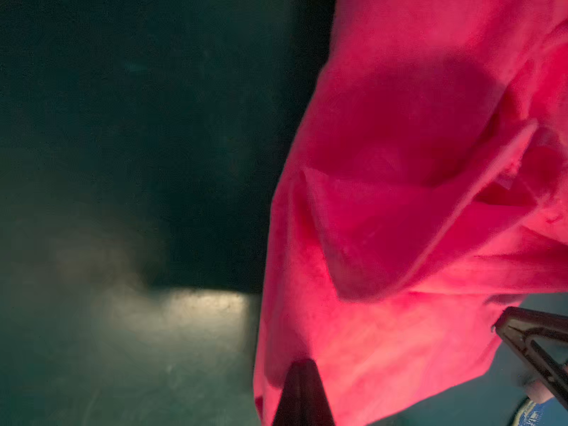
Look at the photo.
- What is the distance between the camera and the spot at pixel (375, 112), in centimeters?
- Maybe 8.1 centimeters.
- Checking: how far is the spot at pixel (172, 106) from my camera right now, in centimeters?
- The spot at pixel (172, 106) sits about 7.5 centimeters away.
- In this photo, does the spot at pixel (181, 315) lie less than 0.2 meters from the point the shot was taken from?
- yep
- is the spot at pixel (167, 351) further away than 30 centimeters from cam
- nope
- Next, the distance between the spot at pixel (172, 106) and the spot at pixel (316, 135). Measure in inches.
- Approximately 1.7 inches.
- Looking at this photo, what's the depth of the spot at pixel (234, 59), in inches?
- It's 3.0 inches away.
